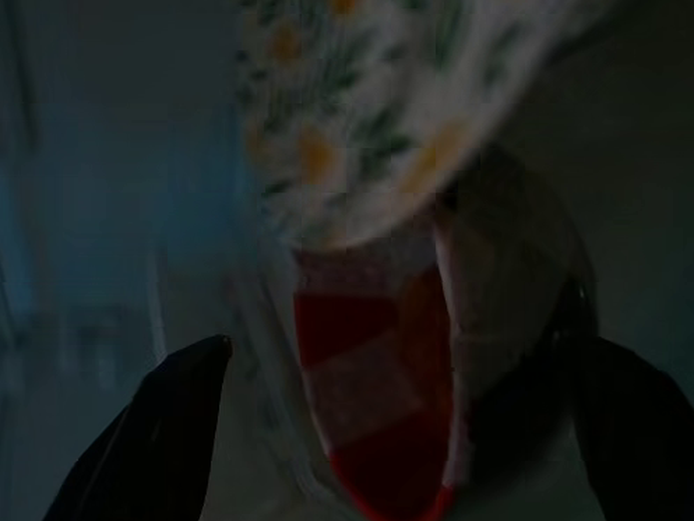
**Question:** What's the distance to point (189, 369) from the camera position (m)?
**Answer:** About 0.092 metres

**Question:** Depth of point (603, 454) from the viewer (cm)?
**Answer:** About 8.7 centimetres

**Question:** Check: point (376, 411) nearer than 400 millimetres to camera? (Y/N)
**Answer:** Y

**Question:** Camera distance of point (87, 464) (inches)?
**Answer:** About 3.0 inches

